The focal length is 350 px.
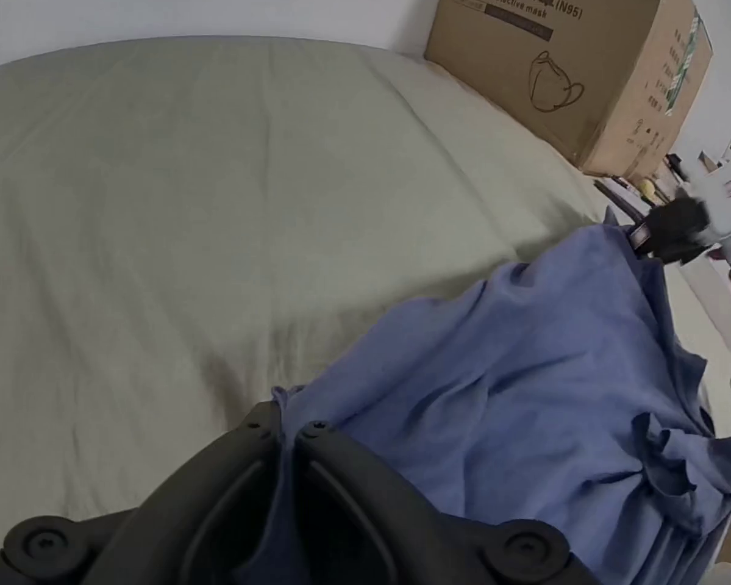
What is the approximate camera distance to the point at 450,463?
154 millimetres

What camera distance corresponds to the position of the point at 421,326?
177mm

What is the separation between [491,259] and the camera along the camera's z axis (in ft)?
0.974

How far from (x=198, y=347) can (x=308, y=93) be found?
406mm

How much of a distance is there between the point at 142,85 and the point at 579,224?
2.059 ft

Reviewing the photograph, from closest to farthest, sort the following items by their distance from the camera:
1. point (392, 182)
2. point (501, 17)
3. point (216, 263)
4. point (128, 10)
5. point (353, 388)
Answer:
point (353, 388), point (216, 263), point (392, 182), point (128, 10), point (501, 17)

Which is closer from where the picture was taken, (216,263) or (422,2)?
(216,263)

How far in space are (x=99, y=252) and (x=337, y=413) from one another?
0.186 metres

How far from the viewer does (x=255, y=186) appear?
0.875ft

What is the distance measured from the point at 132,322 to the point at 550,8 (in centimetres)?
88.6

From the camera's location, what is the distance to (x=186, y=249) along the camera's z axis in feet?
0.679

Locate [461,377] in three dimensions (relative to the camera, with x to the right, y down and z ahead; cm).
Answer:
(5.2, 4.5, 17.9)

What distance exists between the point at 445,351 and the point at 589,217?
16.38 inches

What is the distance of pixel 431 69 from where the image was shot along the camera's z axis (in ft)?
2.494

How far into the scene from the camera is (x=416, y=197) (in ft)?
1.058

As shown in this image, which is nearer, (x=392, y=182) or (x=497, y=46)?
(x=392, y=182)

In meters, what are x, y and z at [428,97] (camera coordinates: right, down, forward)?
(0.130, -0.347, 0.564)

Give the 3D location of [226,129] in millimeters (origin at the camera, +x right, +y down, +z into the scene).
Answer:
(-141, -171, 315)

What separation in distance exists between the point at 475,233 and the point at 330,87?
33.4 centimetres

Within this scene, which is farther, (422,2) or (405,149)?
(422,2)

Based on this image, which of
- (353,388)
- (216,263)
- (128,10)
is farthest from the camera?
(128,10)

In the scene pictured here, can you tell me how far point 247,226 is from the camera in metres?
0.236

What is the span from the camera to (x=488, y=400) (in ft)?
0.601
